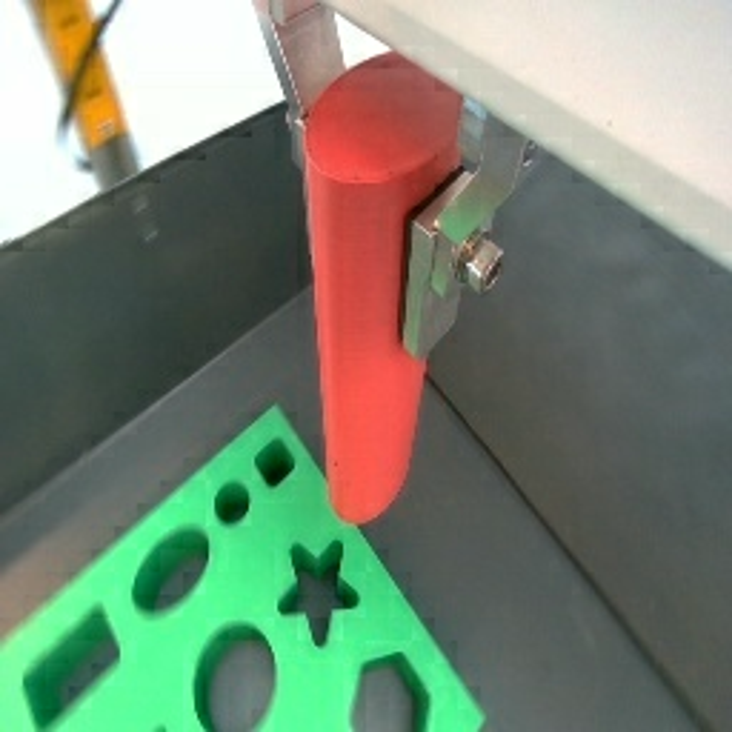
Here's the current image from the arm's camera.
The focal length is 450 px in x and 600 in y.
What depth would a depth sensor at the camera report for point column 304, row 647?
Answer: 29.8 cm.
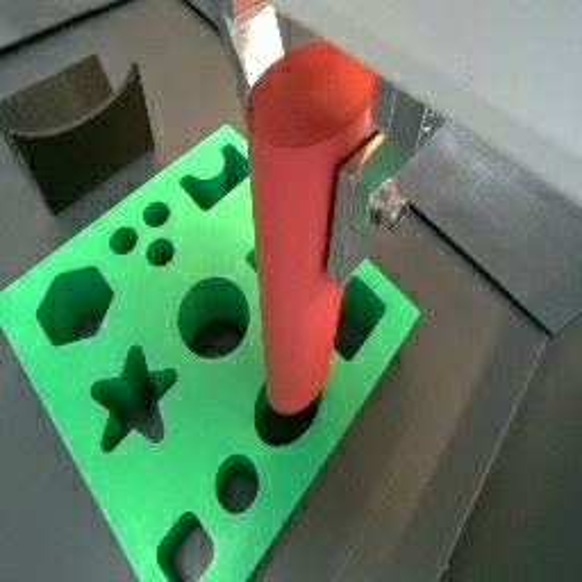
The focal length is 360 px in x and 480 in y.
What depth would a depth sensor at the camera report for point column 344, row 107?
Answer: 11.5 cm.
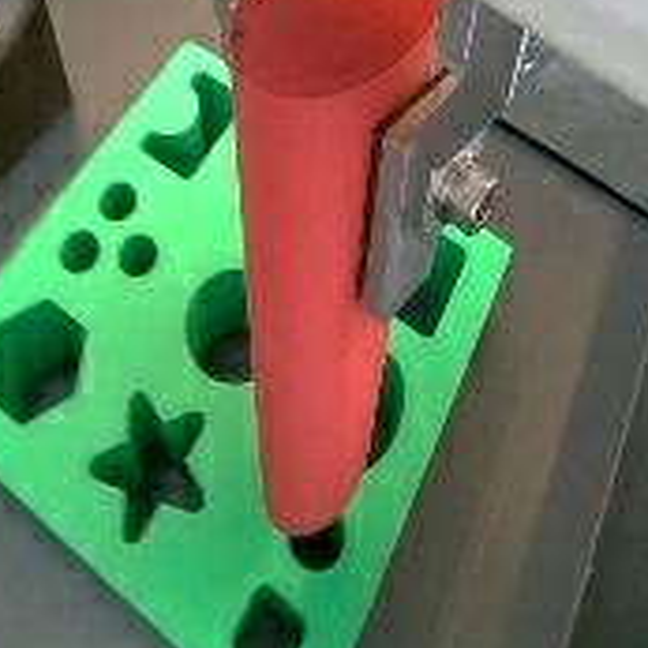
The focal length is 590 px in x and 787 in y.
What depth would a depth sensor at the camera report for point column 99, row 192?
Answer: 32.9 cm.
